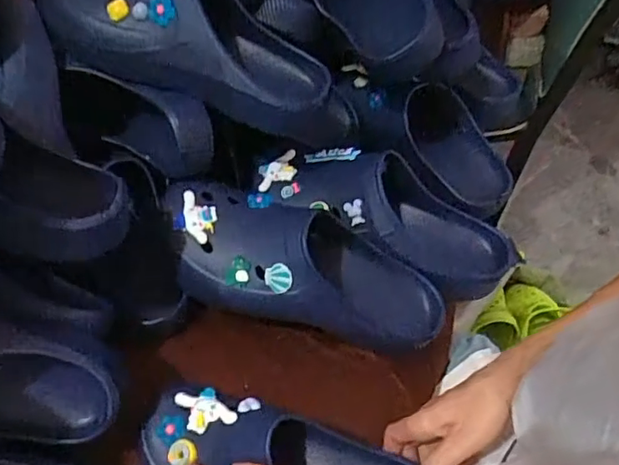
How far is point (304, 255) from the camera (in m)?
0.51
